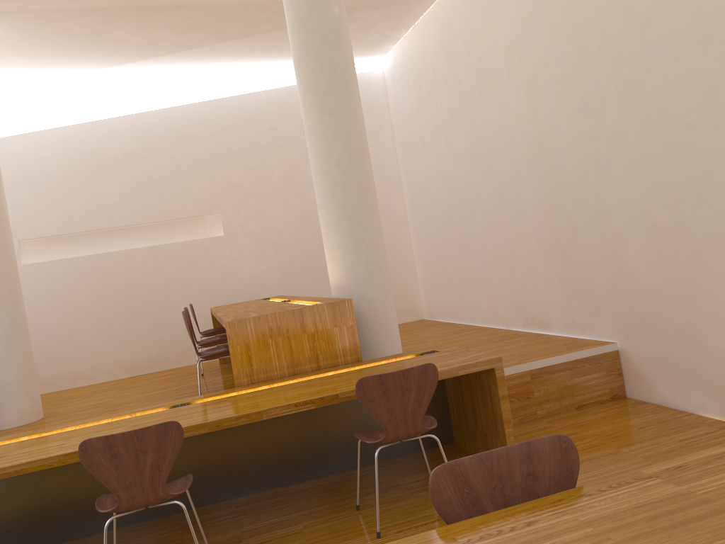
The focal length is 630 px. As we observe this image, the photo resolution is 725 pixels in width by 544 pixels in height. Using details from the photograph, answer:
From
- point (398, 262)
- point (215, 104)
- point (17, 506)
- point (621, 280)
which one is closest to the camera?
point (17, 506)

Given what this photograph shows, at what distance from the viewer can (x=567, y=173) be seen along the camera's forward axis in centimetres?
447

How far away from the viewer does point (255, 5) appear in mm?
5539

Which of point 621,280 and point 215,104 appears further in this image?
point 215,104

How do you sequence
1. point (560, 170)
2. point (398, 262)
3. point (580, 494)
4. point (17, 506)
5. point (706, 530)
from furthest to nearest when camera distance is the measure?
point (398, 262), point (560, 170), point (17, 506), point (580, 494), point (706, 530)

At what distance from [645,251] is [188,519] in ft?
9.80

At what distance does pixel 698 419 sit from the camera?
3.55 meters

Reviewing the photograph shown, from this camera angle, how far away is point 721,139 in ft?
10.4

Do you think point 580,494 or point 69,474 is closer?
point 580,494

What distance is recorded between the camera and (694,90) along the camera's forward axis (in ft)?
10.8

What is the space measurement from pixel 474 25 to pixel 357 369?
11.2ft

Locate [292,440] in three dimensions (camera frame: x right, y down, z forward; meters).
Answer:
(-0.40, 0.97, 3.61)

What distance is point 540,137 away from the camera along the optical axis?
472 cm

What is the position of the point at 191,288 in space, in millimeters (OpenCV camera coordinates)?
(-1923, 187, 7060)

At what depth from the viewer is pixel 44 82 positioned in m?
6.60

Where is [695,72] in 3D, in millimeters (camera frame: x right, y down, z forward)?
(1736, -1038, 3271)

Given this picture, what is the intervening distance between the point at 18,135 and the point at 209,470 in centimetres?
493

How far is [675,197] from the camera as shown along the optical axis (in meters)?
3.54

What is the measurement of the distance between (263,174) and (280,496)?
460 centimetres

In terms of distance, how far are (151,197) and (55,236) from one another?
1107 millimetres

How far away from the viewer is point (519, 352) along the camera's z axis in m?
4.47

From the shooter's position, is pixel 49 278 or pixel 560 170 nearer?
pixel 560 170

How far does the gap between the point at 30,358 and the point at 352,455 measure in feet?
9.71
